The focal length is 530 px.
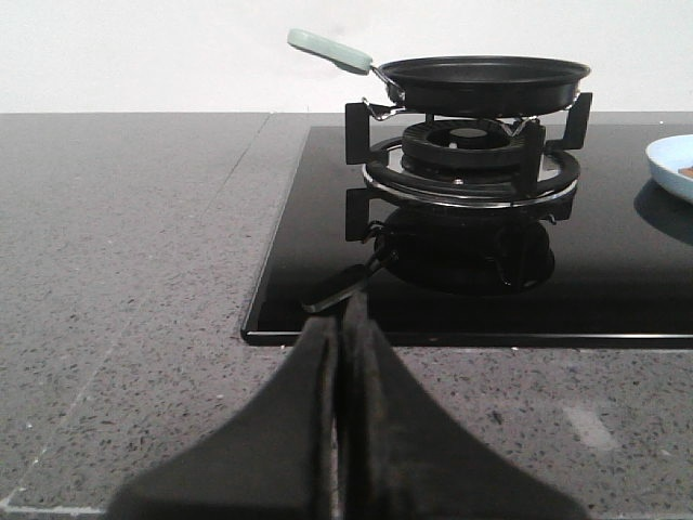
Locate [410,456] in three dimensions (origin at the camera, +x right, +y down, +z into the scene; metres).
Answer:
(0.008, 0.027, 0.066)

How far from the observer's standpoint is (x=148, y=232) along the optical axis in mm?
367

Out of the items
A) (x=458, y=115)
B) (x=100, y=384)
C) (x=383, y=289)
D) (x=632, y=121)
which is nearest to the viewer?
(x=100, y=384)

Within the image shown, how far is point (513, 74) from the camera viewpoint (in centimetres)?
47.6

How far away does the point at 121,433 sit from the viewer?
0.201 meters

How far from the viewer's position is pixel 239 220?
384mm

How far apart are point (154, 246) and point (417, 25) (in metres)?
0.469

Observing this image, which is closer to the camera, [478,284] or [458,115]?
[478,284]

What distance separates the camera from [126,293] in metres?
0.294

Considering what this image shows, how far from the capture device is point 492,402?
0.703 ft

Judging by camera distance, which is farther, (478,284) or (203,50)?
(203,50)

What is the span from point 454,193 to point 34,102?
24.18 inches

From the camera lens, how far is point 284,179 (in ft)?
1.536

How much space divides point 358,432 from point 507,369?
6.37 inches

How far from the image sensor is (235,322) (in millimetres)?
266

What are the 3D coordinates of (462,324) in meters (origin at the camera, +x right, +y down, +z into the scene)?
(0.056, 0.043, 0.258)

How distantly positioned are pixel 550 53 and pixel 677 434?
1.923 feet

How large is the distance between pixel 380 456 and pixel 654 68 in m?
0.770

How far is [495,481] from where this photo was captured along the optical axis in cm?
6.1

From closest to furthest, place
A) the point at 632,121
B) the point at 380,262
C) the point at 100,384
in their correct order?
the point at 100,384, the point at 380,262, the point at 632,121

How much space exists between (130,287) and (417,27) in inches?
20.19

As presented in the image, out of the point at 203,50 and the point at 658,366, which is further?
the point at 203,50

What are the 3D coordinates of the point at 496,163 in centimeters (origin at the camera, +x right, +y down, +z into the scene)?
(11.2, -5.5, 39.9)
